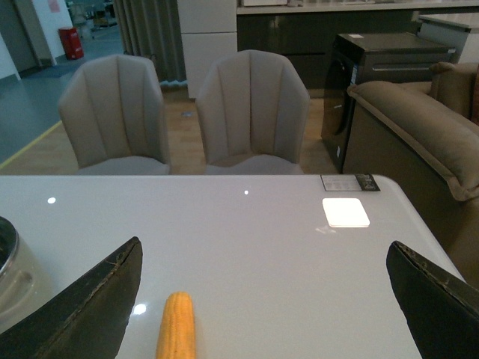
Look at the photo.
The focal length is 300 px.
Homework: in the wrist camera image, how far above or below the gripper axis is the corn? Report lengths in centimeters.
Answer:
28.8 centimetres down.
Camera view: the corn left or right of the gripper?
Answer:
Left.
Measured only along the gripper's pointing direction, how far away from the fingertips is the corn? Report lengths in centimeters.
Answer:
Roughly 16.7 centimetres.
